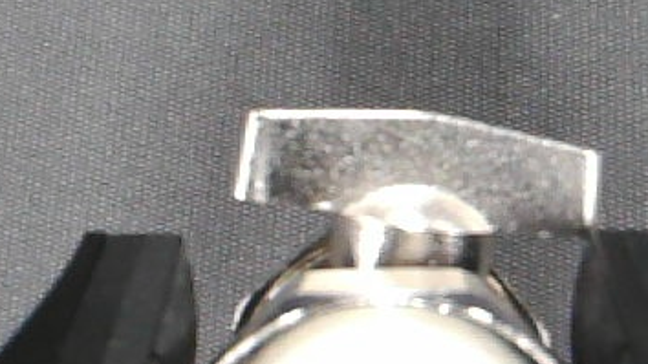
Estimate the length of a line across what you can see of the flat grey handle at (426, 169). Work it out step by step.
True size ~ 4.4 cm
Endpoints: (240, 146), (596, 190)
Apparent size = sqrt((596 - 240)**2 + (190 - 146)**2) = 359 px
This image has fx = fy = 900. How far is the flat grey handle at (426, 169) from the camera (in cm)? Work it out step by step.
Distance from the camera = focal length * true size / apparent size = 900 * 4.4 / 359 = 11.0 cm
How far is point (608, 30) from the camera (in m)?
0.267
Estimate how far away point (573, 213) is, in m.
0.112
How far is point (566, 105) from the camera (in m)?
0.263
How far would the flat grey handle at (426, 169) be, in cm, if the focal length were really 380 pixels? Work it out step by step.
Distance from the camera = focal length * true size / apparent size = 380 * 4.4 / 359 = 4.7 cm
